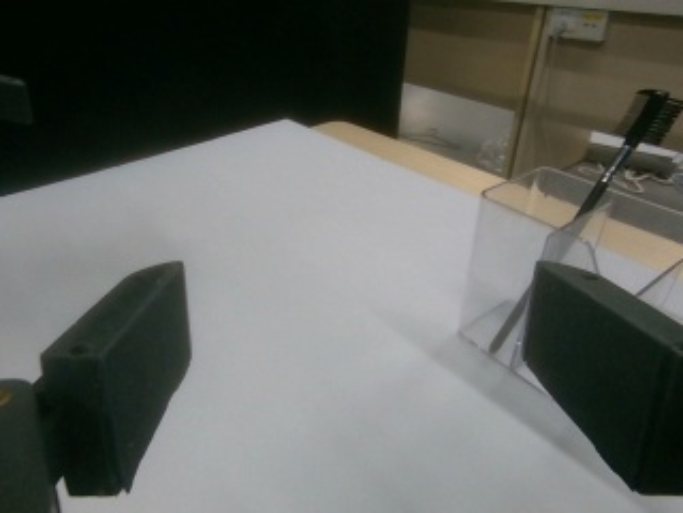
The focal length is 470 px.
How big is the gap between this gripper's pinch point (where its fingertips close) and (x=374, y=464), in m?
0.160

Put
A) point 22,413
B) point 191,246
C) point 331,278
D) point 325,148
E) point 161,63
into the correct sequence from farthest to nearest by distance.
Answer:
1. point 161,63
2. point 325,148
3. point 191,246
4. point 331,278
5. point 22,413

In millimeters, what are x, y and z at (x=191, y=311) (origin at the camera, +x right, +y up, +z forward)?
(-110, -40, 334)

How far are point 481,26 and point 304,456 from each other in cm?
181.2

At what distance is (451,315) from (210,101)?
0.920 m

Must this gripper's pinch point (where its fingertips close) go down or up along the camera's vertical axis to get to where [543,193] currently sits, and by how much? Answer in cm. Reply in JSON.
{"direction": "up", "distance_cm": 4.4}

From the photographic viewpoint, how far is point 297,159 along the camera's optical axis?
1.824ft

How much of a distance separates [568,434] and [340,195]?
0.302 meters

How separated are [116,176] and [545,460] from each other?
49.9 cm

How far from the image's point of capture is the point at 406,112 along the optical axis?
9.014ft

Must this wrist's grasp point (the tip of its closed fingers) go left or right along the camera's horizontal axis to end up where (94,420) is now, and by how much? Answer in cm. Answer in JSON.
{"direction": "left", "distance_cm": 3.3}

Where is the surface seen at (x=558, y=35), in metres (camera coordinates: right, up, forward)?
(0.689, 0.706, 1.514)

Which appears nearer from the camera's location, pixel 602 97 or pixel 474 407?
pixel 474 407

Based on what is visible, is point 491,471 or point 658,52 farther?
point 658,52

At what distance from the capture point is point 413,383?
28.0 cm

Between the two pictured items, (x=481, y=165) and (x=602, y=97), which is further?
(x=481, y=165)

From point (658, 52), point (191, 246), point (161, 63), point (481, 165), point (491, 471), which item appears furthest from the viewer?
point (481, 165)

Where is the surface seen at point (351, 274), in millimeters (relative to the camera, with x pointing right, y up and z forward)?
(7, -14, 368)

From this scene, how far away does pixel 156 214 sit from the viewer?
447 mm

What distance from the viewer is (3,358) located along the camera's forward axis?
0.963 ft

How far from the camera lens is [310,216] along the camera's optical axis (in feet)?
1.455

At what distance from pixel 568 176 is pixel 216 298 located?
24.8cm

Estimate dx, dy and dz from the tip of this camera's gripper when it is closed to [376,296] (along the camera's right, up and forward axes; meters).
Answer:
(0.023, -0.023, 0.234)

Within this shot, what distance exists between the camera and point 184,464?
0.235 metres

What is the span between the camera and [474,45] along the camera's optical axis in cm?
175.1

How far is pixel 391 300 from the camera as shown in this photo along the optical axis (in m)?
0.344

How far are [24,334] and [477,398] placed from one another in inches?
11.92
